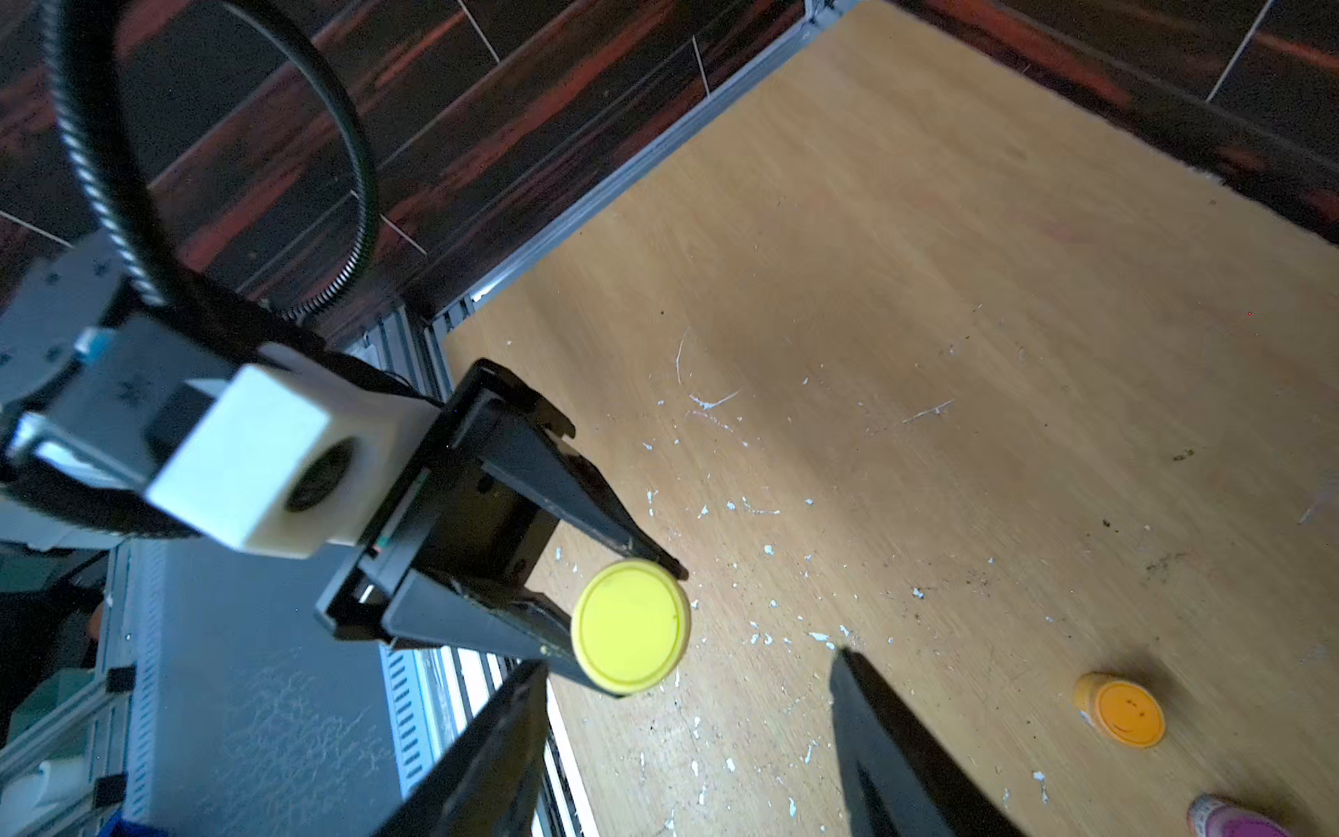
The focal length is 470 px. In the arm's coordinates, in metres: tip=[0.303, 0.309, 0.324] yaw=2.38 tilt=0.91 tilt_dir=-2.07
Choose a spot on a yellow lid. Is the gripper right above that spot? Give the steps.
Yellow lid: at (630, 617)
Spot straight below the gripper: (805, 646)
Offset right in the image ≈ -0.024 m
Offset up in the image ≈ 0.011 m
Image right, in the arm's axes = (cos(yaw), sin(yaw)) = (cos(2.38), sin(2.38)) = (-0.724, 0.690)
Image up, in the arm's axes = (-sin(yaw), cos(yaw)) = (-0.690, -0.724)
Move = offset right × image right + offset up × image up = -0.024 × (-0.724, 0.690) + 0.011 × (-0.690, -0.724) = (0.010, -0.025) m
New position = tip + move = (0.303, 0.309) + (0.010, -0.025) = (0.313, 0.284) m
Length of the move = √(0.010² + (-0.025)²) = 0.027 m
Lined up (within 0.02 m)? 0.027 ≥ 0.02, so no
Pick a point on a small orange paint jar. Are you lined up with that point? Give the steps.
Small orange paint jar: at (1118, 707)
Spot straight below the gripper: (805, 646)
Offset right in the image ≈ 0.179 m
Offset up in the image ≈ -0.027 m
Image right, in the arm's axes = (cos(yaw), sin(yaw)) = (cos(2.38), sin(2.38)) = (-0.724, 0.690)
Image up, in the arm's axes = (-sin(yaw), cos(yaw)) = (-0.690, -0.724)
Move = offset right × image right + offset up × image up = 0.179 × (-0.724, 0.690) + (-0.027) × (-0.690, -0.724) = (-0.111, 0.143) m
New position = tip + move = (0.303, 0.309) + (-0.111, 0.143) = (0.192, 0.452) m
Length of the move = √((-0.111)² + 0.143²) = 0.181 m
Lined up (within 0.02 m)? 0.181 ≥ 0.02, so no
